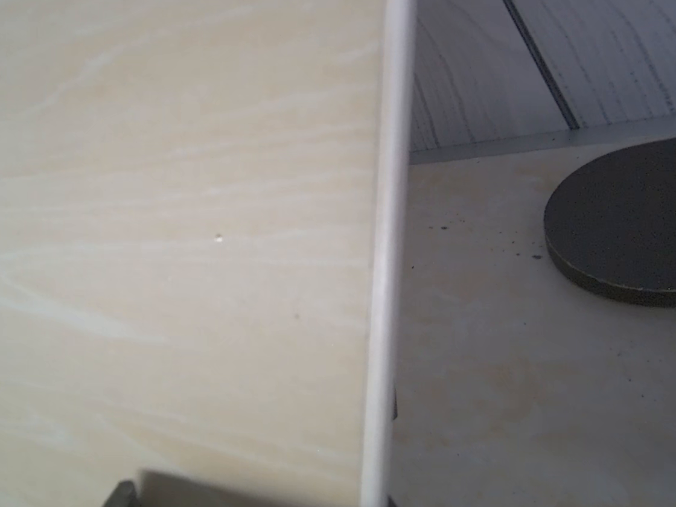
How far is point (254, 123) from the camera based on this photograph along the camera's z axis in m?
0.072

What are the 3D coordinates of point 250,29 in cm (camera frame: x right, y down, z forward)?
(-1.6, -3.7, 7.1)

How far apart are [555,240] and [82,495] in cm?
32.5

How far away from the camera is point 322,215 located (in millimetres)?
71

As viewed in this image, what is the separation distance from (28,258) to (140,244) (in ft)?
0.117

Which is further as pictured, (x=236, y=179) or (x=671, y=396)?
(x=671, y=396)

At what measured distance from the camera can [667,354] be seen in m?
0.274

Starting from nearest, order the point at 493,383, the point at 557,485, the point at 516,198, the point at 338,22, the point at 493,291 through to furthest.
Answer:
the point at 338,22 → the point at 557,485 → the point at 493,383 → the point at 493,291 → the point at 516,198

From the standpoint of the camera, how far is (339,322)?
73 mm

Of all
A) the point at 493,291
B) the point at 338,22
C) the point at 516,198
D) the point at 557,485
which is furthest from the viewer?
the point at 516,198

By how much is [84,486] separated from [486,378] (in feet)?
0.868

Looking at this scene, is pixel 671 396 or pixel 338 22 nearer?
pixel 338 22

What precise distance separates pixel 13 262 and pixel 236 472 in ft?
0.240

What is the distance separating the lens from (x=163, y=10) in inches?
2.90

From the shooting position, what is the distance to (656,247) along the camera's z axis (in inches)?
11.63

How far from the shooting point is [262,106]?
0.233ft

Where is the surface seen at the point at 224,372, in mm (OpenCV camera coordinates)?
(-23, 23, 79)

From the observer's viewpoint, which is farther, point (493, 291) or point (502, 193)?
point (502, 193)

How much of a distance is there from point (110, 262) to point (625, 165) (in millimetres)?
371

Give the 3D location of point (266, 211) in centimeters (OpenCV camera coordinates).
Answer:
(-1.3, -0.7, 7.3)

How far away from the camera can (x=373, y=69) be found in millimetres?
67

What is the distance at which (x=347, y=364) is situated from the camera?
2.90 inches
